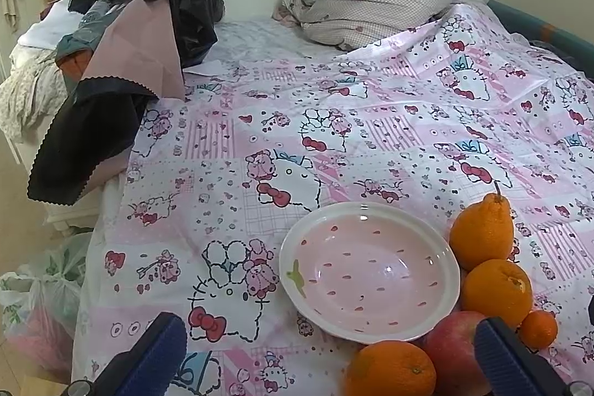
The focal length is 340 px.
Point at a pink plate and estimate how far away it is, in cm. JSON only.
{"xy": [371, 273], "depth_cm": 38.5}
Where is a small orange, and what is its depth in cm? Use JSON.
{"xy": [389, 377], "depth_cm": 22.8}
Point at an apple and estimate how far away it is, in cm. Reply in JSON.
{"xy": [448, 344], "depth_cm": 25.5}
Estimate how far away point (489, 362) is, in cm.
9.5
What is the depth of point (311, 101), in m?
0.665
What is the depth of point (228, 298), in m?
0.338
